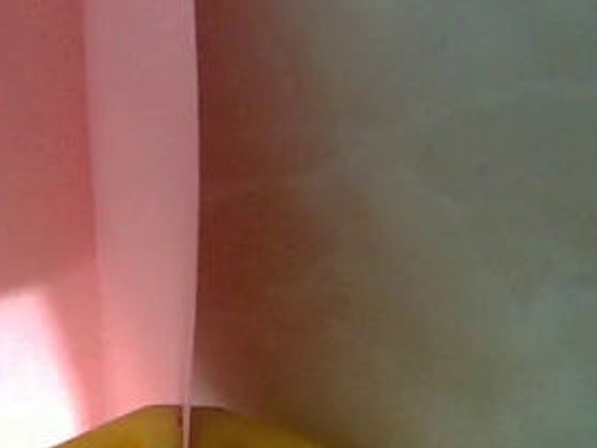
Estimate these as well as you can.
[INFO] nearer of pixel (445, 175) and pixel (123, 212): Pixel (445, 175).
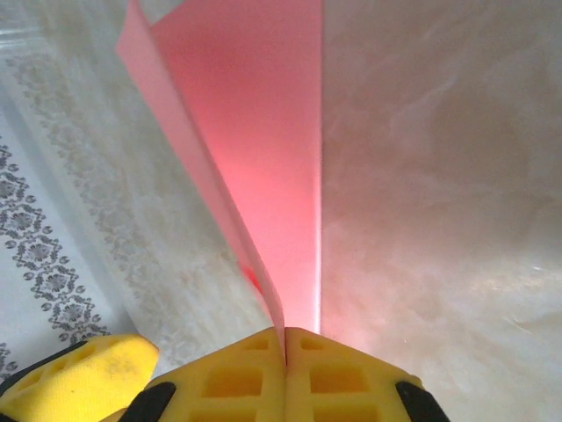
[INFO] nearer of pixel (140, 206) and pixel (97, 275): Pixel (140, 206).
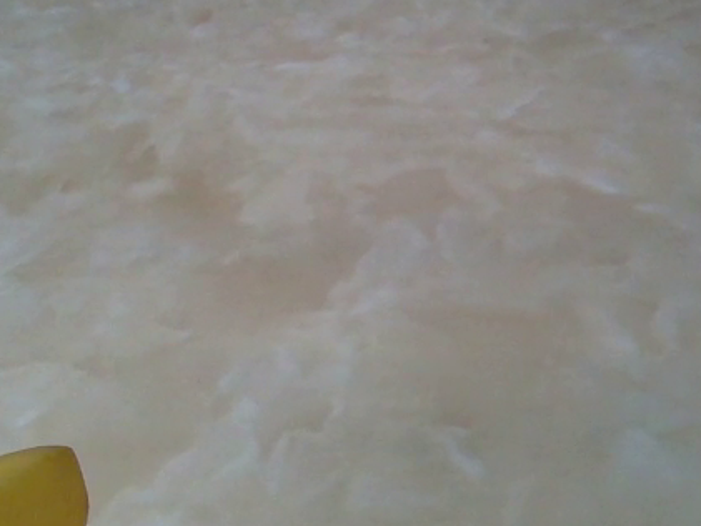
[INFO] nearer of pixel (621, 99) and pixel (390, 516): Pixel (390, 516).
